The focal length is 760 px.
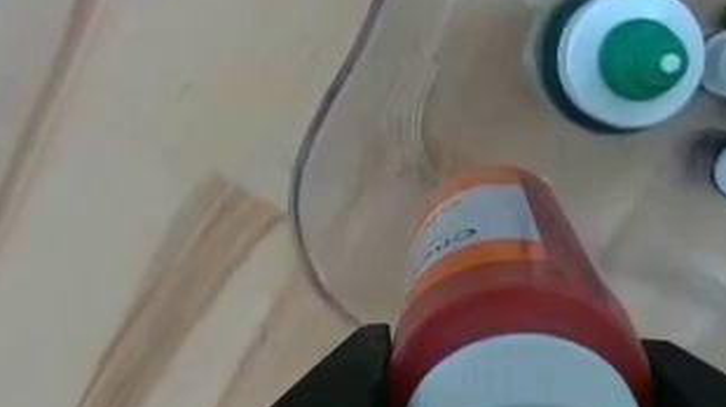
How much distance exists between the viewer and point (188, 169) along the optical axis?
0.866ft

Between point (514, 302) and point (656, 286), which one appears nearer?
point (514, 302)

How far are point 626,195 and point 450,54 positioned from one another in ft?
0.242

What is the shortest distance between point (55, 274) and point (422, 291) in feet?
0.687

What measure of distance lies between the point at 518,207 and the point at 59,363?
8.47 inches

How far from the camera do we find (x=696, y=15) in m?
0.228

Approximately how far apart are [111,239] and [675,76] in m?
0.201

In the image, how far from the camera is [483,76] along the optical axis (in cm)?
24.2

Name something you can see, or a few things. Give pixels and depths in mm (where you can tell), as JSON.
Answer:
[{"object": "orange food coloring bottle", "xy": [509, 330], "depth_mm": 88}, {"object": "clear tray", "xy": [338, 249]}, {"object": "green-capped bottle", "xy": [624, 52], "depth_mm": 144}]

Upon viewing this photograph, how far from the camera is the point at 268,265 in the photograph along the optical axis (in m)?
0.267

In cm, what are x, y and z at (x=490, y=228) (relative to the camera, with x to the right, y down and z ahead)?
(2.0, 0.4, 11.8)

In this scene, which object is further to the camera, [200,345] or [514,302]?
[200,345]

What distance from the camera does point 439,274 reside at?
0.107 metres

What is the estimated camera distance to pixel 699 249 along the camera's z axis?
243mm

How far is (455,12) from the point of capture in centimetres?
23.9

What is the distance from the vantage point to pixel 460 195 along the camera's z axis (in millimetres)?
147

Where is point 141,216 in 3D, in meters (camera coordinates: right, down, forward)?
(-0.075, 0.005, 0.270)
